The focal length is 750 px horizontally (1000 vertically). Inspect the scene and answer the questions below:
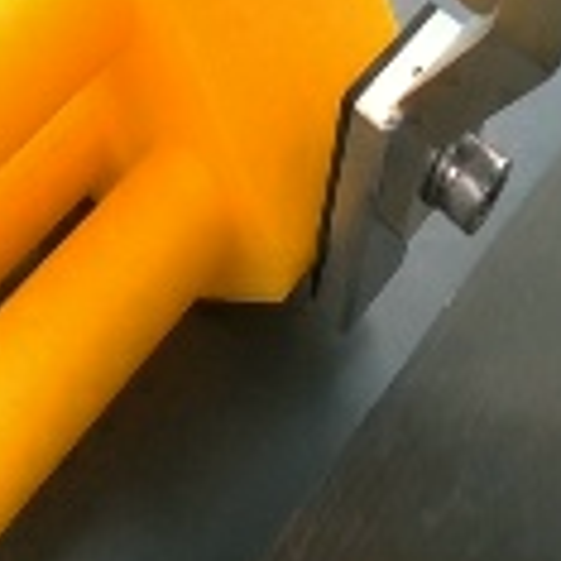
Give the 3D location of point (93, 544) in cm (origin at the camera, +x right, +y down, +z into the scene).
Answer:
(-3.1, 3.3, 12.3)

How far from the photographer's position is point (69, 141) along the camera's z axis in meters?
0.132

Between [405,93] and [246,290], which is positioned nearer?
[405,93]

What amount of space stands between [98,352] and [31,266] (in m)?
0.030

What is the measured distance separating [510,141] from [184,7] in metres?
0.094

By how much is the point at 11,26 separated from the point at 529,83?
2.89 inches

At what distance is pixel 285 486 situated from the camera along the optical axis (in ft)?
0.438

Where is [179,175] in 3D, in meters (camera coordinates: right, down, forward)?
(-0.017, -0.013, 0.123)

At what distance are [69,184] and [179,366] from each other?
0.108 ft

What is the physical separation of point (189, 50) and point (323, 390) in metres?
0.055

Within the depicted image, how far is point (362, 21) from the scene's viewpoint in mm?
137

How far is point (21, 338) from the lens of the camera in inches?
4.48

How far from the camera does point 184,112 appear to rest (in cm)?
12.1

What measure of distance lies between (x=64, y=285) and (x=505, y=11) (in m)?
0.071

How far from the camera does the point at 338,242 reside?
12.9 centimetres

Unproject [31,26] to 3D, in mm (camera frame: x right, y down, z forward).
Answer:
(-38, -29, 110)

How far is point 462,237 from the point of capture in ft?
0.540

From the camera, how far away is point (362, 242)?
12.5cm

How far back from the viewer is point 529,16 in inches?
3.78

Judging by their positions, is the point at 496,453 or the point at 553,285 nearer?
the point at 496,453
